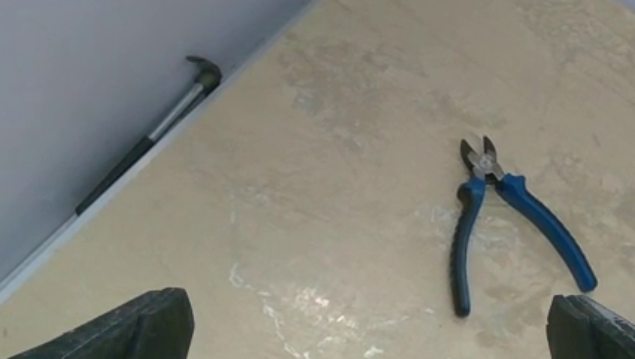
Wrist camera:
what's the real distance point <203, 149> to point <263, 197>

It's about 2.4in.

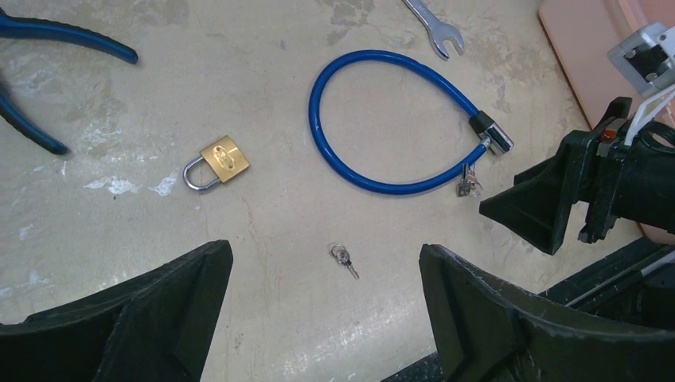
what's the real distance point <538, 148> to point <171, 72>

It's about 18.3in.

